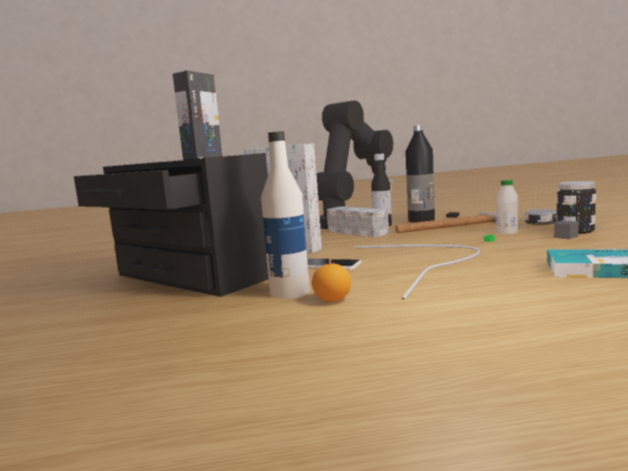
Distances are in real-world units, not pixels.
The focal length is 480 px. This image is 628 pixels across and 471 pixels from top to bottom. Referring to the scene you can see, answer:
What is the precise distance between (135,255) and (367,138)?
0.922m

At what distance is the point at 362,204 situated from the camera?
2188 millimetres

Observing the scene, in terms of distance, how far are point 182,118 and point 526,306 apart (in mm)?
724

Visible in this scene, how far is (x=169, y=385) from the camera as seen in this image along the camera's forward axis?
0.569m

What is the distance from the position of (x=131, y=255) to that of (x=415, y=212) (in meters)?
0.908

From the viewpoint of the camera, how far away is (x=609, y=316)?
2.268 feet

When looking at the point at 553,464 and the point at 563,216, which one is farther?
the point at 563,216

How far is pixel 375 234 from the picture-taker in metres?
1.394

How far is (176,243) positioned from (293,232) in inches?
10.14

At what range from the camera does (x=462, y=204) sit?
1.935 m

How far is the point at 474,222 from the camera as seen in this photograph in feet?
4.816

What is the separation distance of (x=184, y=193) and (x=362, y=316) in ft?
1.273

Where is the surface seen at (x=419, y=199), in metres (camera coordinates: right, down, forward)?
(0.340, -0.117, 1.562)

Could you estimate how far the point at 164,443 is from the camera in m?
0.452

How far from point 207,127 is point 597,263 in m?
0.786

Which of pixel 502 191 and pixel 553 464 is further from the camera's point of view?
pixel 502 191

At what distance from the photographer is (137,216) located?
1027mm

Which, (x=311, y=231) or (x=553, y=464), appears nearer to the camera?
(x=553, y=464)

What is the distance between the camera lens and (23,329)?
0.805m

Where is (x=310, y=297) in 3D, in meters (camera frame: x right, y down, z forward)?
(-0.008, 0.113, 0.875)

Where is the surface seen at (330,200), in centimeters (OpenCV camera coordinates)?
(5.4, -11.7, 159.3)
